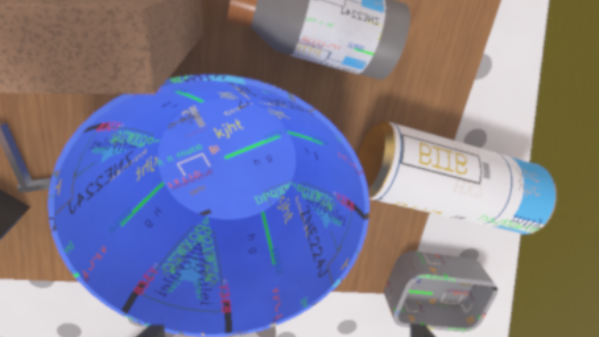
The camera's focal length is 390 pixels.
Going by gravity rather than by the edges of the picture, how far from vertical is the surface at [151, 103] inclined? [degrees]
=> 25
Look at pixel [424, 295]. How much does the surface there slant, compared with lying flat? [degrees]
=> 0
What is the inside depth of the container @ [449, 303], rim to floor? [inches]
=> 0.9
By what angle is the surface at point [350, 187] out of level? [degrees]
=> 71
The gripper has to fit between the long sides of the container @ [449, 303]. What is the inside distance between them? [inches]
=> 1.9
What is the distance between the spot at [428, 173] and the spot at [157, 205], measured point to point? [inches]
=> 7.2
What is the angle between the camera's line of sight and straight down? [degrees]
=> 29
